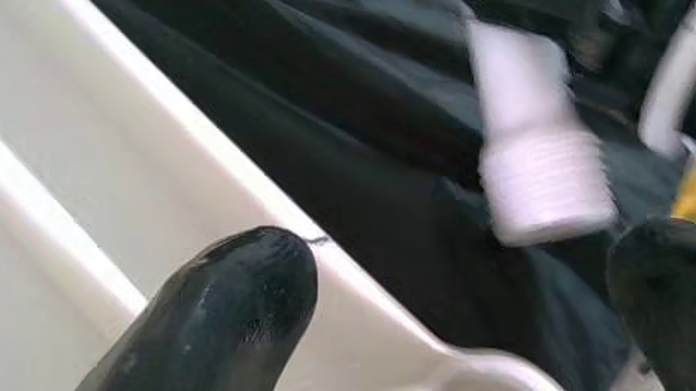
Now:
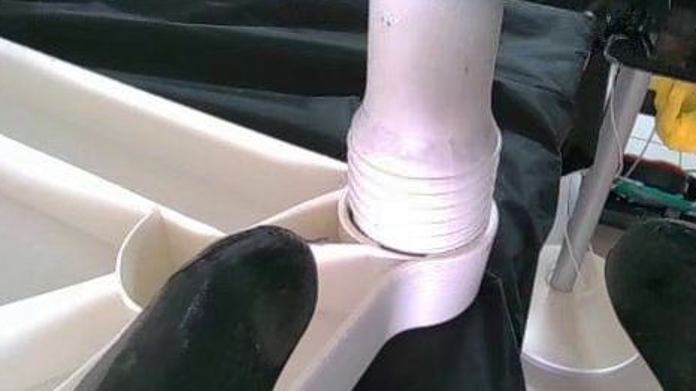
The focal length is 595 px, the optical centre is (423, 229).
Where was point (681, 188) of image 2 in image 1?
hidden
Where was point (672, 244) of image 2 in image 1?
on the gripper
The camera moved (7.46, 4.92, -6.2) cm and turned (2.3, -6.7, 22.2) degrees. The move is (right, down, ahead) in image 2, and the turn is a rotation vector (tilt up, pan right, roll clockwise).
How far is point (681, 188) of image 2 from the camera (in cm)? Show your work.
Same point in image 1: hidden, so can't triangulate
Depth by eye ≈ 106.4 cm
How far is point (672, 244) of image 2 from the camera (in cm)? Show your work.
Same point in image 1: it moves with the camera, so can't triangulate
Depth by eye ≈ 8.6 cm
